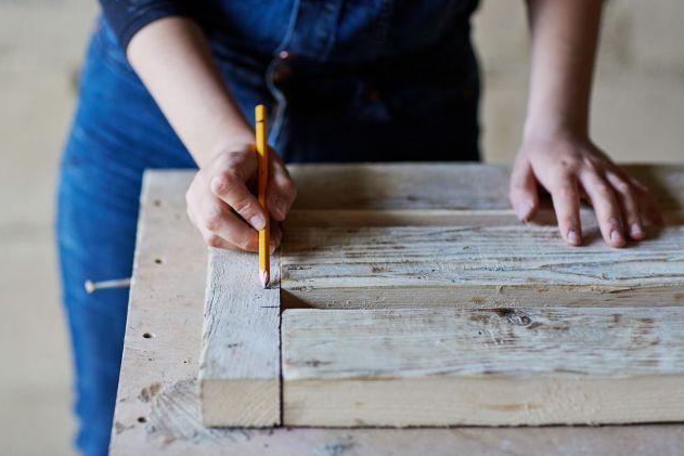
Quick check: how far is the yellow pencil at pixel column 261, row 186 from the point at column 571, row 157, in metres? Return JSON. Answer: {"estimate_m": 0.31}
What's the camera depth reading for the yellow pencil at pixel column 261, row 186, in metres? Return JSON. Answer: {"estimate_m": 1.13}
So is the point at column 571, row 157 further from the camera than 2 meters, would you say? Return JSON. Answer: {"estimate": false}
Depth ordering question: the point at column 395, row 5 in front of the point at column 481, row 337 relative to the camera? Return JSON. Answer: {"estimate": false}
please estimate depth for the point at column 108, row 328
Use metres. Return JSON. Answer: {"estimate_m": 1.48}
